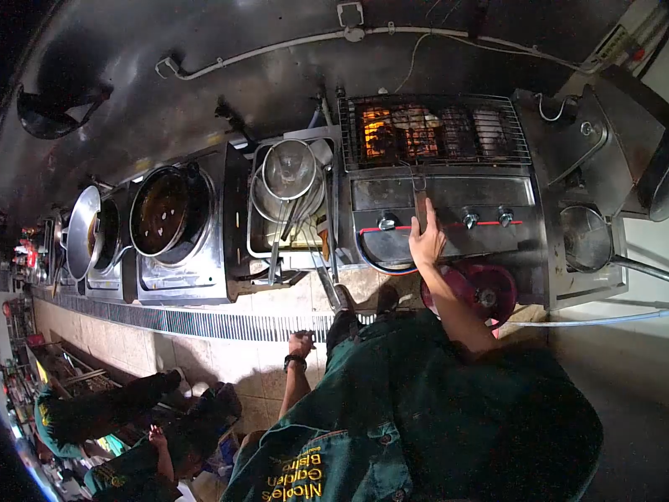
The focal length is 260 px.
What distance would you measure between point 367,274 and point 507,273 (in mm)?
803

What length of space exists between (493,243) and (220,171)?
977 millimetres

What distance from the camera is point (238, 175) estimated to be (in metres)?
0.954

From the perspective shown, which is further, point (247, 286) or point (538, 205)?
point (247, 286)

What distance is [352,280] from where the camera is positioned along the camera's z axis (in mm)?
1456

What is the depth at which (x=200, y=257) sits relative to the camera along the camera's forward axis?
2.751ft

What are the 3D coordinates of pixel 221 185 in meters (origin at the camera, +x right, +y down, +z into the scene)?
(-0.407, -0.231, 0.838)

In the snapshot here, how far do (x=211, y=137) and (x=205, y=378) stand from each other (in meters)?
1.537

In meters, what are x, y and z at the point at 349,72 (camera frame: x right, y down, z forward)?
(0.044, -0.765, 0.909)

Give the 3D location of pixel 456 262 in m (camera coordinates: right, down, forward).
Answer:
(0.410, 0.038, 0.803)

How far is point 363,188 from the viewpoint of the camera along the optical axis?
657 mm

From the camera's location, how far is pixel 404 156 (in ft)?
2.042

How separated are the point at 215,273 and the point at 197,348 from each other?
3.605ft

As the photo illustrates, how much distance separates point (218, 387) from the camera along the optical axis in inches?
54.25

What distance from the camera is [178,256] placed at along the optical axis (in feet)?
2.714

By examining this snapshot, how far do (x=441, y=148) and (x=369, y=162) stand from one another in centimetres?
20.7

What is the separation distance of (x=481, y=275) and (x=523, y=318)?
857mm

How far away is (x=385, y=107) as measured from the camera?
0.644m

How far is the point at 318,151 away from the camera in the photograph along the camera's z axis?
0.851 metres
